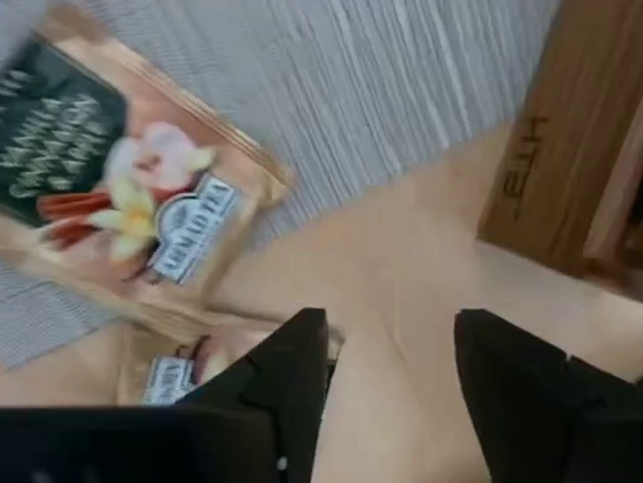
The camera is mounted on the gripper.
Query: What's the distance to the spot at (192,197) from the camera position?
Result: About 13.1 centimeters
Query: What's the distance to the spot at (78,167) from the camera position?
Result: About 12.0 centimeters
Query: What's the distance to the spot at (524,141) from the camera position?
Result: About 15.3 centimeters
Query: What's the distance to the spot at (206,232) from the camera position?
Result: About 13.5 centimeters
